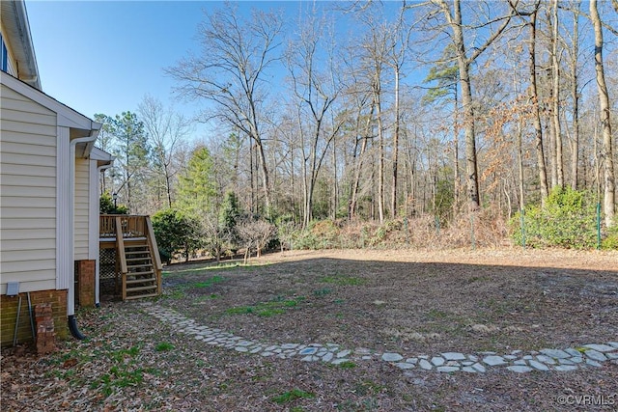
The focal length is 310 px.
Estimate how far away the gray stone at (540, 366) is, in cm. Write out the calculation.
Edge pixels: (528, 361), (549, 369)
Physical size ≈ 21.3 cm
Apparent size = sqrt((549 - 528)^2 + (369 - 361)^2) = 22 px
Distance from the camera = focal length * physical size / apparent size = 310 * 21.3 / 22 = 300.1 cm
